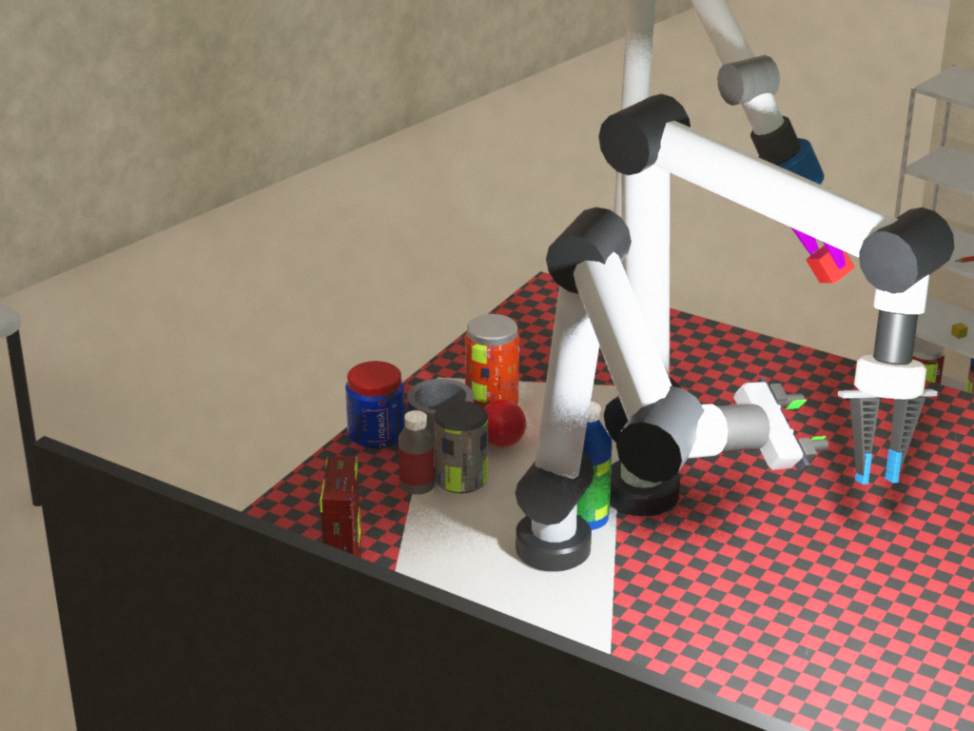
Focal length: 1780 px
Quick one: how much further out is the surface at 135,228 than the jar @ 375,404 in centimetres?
Subtracting the depth of the jar @ 375,404 from that of the surface at 135,228 gives 238 centimeters.
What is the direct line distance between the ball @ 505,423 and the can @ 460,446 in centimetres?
The direct distance between the ball @ 505,423 and the can @ 460,446 works out to 12 centimeters.
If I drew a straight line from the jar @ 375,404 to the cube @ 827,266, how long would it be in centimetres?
The cube @ 827,266 lies at a distance from the jar @ 375,404 of about 66 centimeters.
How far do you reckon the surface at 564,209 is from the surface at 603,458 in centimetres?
The real-world distance between the surface at 564,209 and the surface at 603,458 is approximately 281 centimeters.
